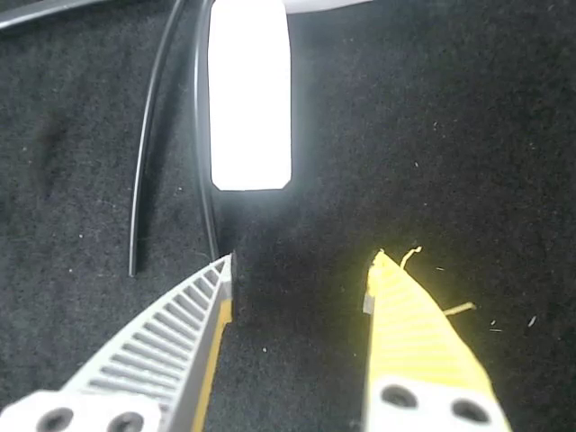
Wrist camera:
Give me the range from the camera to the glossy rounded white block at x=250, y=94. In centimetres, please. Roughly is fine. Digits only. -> 11
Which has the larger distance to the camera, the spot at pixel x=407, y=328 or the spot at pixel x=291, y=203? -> spot at pixel x=291, y=203
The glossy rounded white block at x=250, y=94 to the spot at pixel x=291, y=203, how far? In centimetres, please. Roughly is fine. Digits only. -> 4
